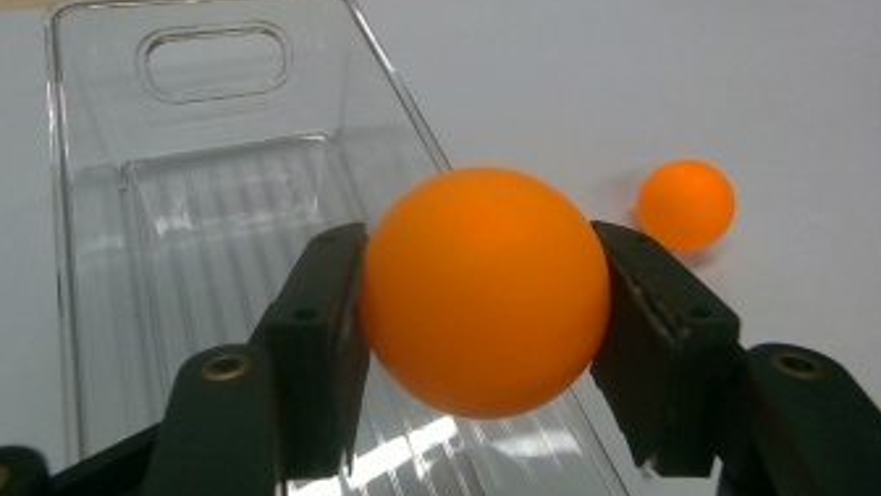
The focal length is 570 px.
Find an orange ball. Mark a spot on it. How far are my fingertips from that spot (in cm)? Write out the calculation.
Where the fingertips would meet: pixel (474, 266), depth ≈ 11.2 cm
Orange ball: pixel (486, 295), depth ≈ 6.9 cm
Forward = object depth - fingertip depth = 6.9 - 11.2 = -4.3 cm
Right of the fingertips ≈ -0.3 cm
Down from the fingertips ≈ 0.1 cm
Straight-line distance = √(forward² + right² + down²) = √((-4.3)² + (-0.3)² + 0.1²) = 4.3 cm
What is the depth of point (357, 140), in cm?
26.2
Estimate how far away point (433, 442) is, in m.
0.188
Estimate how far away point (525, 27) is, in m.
0.340
